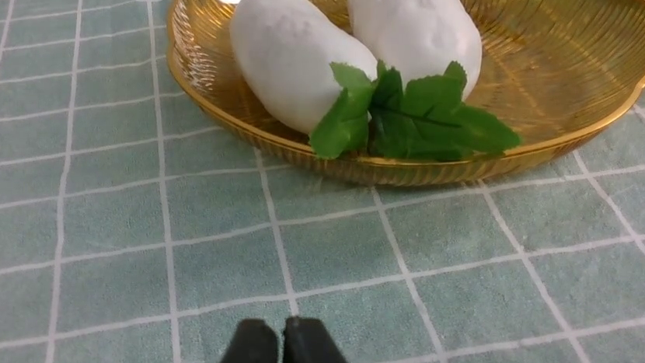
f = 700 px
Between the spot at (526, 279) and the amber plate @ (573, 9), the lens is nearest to the spot at (526, 279).
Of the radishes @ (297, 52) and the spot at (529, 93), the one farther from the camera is the spot at (529, 93).
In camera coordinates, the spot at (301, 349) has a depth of 10.2 cm.
